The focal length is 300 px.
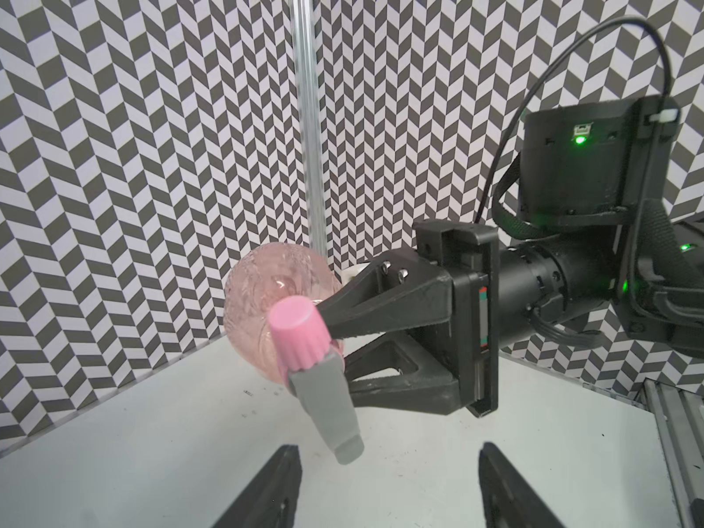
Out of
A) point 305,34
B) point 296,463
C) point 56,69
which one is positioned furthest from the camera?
point 305,34

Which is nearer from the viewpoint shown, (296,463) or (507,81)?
(296,463)

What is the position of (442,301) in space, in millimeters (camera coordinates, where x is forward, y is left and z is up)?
(137, -43, -17)

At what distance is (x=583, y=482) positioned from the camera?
1.027 ft

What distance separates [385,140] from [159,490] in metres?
0.618

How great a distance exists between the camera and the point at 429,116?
0.545 m

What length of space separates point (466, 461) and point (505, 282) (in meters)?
0.277

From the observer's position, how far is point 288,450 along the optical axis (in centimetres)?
8.3

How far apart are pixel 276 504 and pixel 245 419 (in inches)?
15.14

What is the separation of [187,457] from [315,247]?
1.738ft

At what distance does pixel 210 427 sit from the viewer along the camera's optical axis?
394 mm

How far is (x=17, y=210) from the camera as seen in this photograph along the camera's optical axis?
0.377m

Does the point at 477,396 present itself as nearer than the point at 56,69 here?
Yes

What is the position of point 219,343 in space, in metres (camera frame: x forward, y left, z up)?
(0.550, 0.242, -0.139)

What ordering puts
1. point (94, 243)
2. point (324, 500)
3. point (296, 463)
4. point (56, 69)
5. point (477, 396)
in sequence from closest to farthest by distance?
point (296, 463) < point (477, 396) < point (324, 500) < point (56, 69) < point (94, 243)

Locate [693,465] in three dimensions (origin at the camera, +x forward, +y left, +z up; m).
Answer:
(0.319, -0.400, -0.221)

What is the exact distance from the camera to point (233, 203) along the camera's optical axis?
60.2 cm

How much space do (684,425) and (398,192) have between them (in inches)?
21.61

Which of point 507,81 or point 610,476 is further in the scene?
point 507,81

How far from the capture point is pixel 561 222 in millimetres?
164

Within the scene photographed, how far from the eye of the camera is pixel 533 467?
1.078 feet

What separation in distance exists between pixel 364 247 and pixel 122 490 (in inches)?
22.15

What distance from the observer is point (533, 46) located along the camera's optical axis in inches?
16.95
